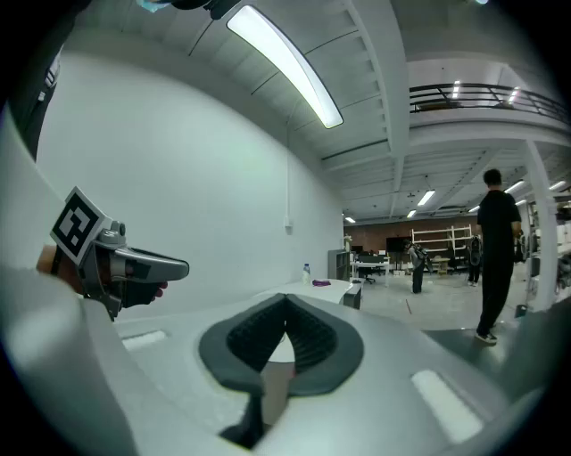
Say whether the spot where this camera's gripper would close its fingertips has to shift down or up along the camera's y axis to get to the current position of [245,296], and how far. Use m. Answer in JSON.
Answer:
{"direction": "down", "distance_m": 0.437}

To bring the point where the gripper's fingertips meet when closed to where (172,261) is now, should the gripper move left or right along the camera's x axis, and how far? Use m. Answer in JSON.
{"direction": "left", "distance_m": 0.143}

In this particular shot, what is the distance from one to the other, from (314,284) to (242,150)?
4.242 ft

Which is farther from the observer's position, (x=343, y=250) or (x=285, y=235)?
(x=343, y=250)

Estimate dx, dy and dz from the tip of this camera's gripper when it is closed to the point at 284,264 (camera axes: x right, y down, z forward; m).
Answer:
(-0.012, 0.295, 1.116)

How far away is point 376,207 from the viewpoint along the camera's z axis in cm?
458.7

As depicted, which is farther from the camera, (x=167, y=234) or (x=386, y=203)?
(x=386, y=203)

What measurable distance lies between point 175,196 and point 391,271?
7507mm

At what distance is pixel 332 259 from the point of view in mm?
2000

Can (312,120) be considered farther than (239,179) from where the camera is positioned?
Yes

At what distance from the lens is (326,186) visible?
89.59 inches

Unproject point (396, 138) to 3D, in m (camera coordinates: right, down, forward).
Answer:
(1.382, -1.108, 1.218)

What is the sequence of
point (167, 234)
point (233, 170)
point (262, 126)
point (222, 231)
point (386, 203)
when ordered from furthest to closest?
point (386, 203) → point (262, 126) → point (233, 170) → point (222, 231) → point (167, 234)

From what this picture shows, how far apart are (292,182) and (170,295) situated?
1399 millimetres

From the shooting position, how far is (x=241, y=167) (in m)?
0.929

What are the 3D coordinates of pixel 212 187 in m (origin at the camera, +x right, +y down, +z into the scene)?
(-0.454, -0.243, 0.756)

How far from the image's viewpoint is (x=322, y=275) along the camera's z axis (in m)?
1.853

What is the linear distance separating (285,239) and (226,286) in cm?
67.0

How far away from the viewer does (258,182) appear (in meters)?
1.053

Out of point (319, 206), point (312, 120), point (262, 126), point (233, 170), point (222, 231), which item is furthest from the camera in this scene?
point (319, 206)

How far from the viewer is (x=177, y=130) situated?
1.838 feet

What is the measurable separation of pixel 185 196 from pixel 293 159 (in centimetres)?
125.4

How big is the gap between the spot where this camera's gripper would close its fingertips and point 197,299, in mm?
791

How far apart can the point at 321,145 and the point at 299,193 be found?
1005 millimetres

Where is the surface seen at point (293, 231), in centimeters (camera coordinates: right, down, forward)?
(7.1, 4.6, 137.4)

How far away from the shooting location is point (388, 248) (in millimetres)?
5090

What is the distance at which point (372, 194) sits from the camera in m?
3.477
